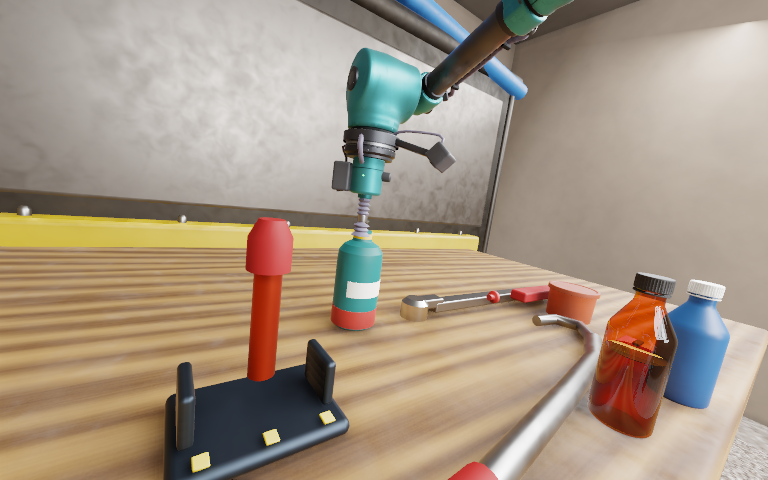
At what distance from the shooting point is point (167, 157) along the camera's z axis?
3.353 ft

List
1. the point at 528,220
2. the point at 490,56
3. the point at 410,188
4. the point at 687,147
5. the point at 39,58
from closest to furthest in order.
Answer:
the point at 490,56 < the point at 39,58 < the point at 410,188 < the point at 687,147 < the point at 528,220

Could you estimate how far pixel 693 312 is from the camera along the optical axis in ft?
1.186

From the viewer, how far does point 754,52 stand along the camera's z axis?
172.2 centimetres

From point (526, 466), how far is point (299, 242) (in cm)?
115.4

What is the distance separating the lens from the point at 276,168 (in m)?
1.230

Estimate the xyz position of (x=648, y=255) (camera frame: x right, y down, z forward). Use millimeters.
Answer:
(1844, 108, 2084)

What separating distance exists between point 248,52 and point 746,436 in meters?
2.963

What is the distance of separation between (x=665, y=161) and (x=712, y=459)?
2471mm

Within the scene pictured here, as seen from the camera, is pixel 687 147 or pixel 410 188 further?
pixel 687 147

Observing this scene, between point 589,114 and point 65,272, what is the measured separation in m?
3.083

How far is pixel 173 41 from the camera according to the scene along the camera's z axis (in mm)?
973

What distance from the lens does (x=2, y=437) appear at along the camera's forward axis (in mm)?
213

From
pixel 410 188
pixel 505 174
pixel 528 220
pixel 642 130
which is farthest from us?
pixel 505 174

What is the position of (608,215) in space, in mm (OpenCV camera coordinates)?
(1712, -187, 2279)

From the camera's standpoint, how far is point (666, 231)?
6.599ft

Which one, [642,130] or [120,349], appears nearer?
[120,349]

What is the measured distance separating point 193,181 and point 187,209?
10.4cm

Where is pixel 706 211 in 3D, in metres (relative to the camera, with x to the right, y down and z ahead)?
(2.010, -0.178, 1.863)

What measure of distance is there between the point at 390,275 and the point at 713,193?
230.1 cm

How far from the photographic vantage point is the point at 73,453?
8.20 inches

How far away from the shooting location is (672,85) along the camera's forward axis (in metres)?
2.002
